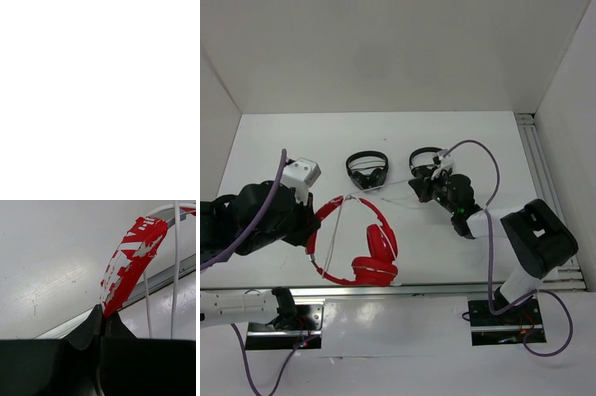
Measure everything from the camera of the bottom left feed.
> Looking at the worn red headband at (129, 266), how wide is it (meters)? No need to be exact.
It's about 0.02 m across.
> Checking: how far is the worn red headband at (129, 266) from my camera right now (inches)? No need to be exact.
Its depth is about 4 in.
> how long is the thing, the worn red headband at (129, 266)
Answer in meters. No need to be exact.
It measures roughly 0.07 m.
